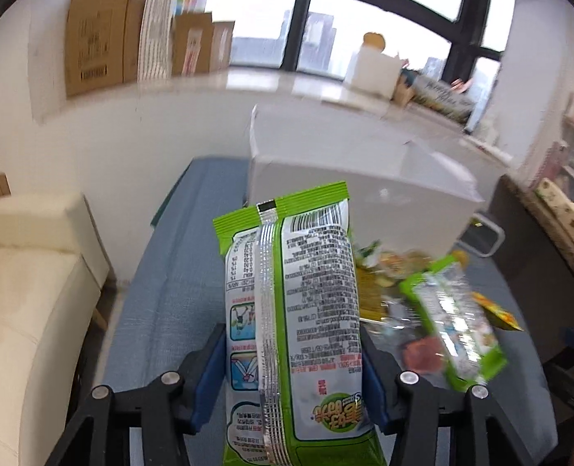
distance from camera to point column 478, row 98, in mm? ~715 mm
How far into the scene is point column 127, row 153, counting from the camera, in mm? ~500 mm
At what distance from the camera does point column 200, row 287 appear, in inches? ~9.5 in
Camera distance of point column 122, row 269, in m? ~0.757 m
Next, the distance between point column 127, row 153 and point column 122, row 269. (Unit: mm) ~456 mm
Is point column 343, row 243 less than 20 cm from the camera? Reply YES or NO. YES
